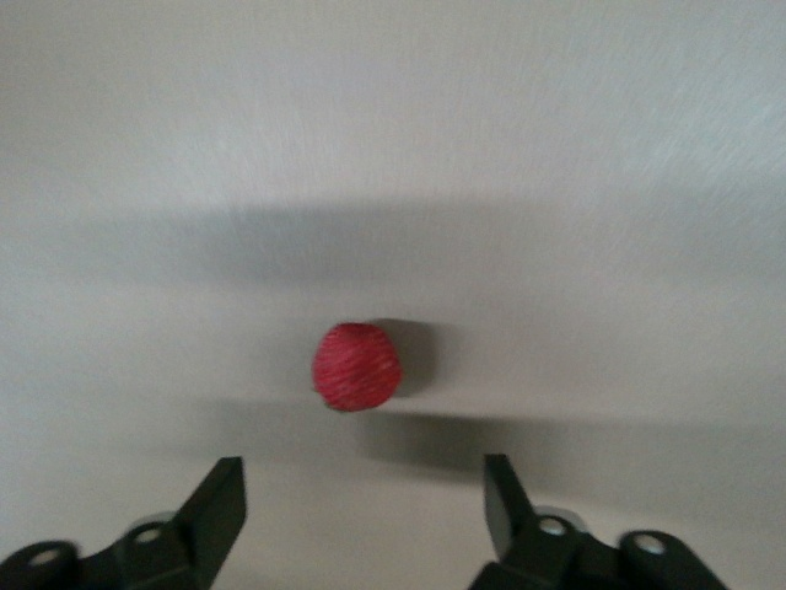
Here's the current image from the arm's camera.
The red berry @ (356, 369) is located 1.4in from the end effector's fingertips.
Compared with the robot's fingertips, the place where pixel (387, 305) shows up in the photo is higher.
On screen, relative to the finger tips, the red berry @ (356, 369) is higher.
